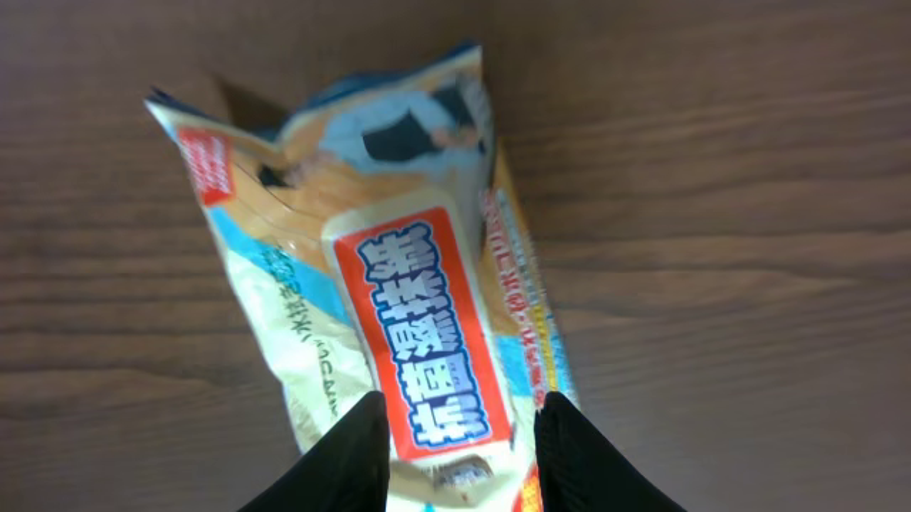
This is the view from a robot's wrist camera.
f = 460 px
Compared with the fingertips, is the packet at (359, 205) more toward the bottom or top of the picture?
Top.
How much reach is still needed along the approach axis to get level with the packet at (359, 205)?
About 7.5 cm.
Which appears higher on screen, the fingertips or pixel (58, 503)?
The fingertips.
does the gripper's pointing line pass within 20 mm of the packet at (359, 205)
No.
